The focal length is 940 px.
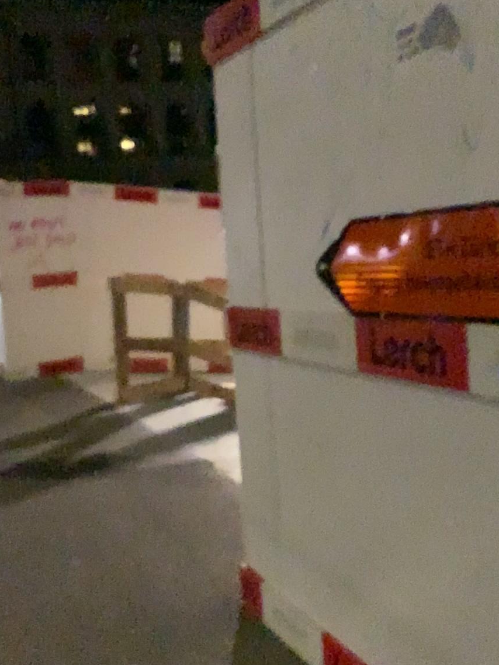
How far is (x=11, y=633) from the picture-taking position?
132 inches

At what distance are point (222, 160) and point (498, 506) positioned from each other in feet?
5.86

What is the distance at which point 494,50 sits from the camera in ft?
5.98

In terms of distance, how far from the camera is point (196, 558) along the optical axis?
13.1 feet

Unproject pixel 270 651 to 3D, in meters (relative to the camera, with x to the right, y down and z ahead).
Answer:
(0.07, 1.03, 3.03)

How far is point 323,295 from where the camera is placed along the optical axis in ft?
8.77

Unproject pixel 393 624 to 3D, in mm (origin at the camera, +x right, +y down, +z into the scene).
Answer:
(377, 766, 2452)

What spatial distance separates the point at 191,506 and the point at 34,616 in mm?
1345

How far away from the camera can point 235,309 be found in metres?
3.36

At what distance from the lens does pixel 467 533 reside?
6.85 feet

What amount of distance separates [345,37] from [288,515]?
4.92ft

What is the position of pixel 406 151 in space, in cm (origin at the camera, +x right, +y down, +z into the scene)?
(36, -41, 215)

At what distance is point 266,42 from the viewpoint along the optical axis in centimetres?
285

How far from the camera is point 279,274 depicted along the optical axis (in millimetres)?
2912

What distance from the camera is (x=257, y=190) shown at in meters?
3.08
